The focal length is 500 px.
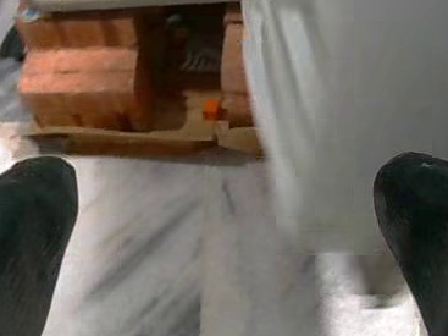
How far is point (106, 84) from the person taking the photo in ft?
2.604

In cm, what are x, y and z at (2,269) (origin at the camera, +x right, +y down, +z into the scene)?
(-2.8, 1.3, 6.2)

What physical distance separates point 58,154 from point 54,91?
0.434 ft

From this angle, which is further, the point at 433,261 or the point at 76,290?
the point at 76,290

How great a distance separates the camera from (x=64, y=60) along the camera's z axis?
81.3cm

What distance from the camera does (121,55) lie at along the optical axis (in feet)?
2.663

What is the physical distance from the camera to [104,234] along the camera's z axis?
0.800 metres

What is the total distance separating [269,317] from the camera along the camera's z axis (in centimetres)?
72.5

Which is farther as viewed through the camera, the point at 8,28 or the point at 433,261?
the point at 8,28

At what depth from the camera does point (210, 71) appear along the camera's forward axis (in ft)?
3.053

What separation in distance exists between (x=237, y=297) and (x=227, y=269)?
0.150 ft

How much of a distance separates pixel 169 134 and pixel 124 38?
0.176 meters

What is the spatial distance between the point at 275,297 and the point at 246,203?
0.160 meters

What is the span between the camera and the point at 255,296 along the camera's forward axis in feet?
2.433

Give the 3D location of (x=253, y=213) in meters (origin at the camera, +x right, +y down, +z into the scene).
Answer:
(0.047, 0.073, 0.811)

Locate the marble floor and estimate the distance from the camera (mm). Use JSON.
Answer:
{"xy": [137, 281], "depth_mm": 761}

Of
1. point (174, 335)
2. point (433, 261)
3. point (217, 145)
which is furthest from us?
point (217, 145)

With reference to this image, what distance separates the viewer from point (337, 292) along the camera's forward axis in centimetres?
73.6
